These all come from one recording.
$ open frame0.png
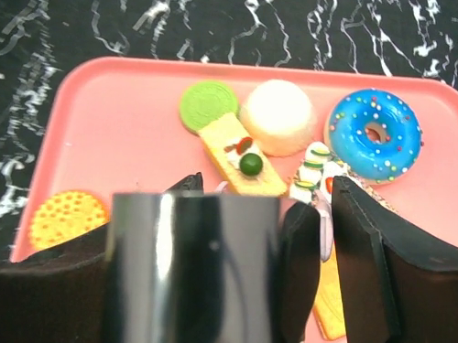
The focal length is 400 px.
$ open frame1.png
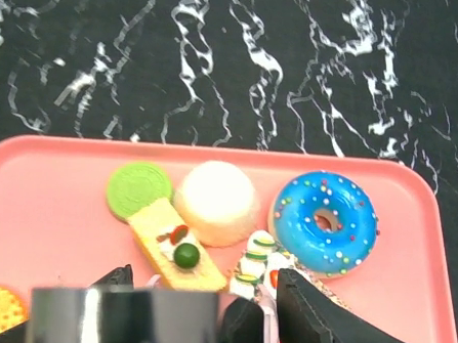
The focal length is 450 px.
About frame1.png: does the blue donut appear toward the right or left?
right
